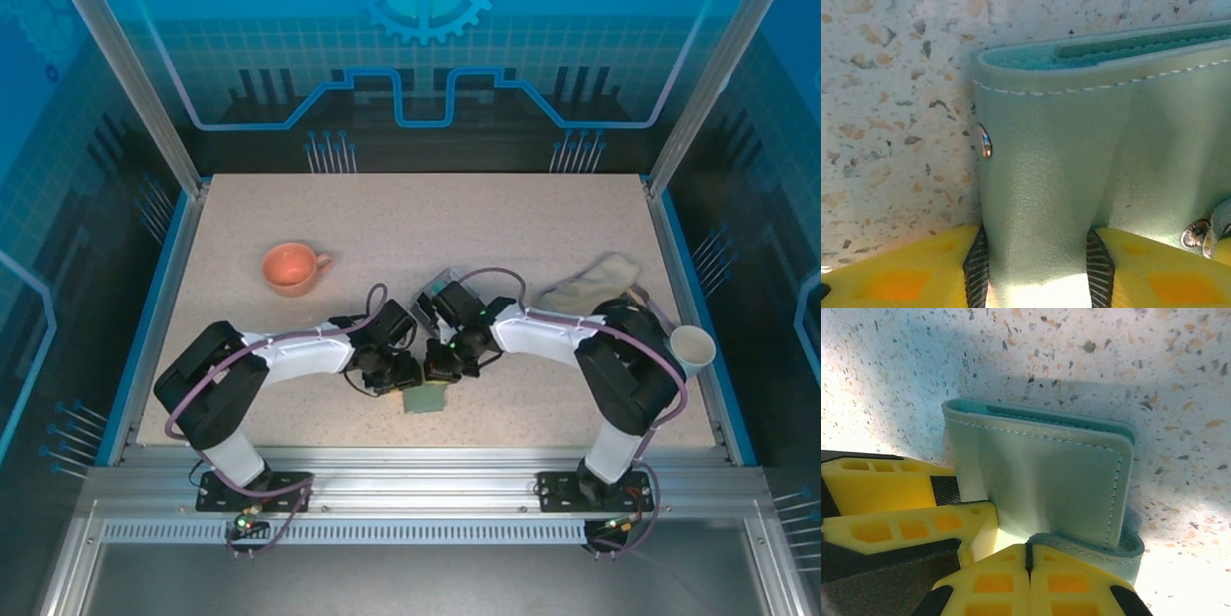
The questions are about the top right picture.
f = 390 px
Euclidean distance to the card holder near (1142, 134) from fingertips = 3.8 cm
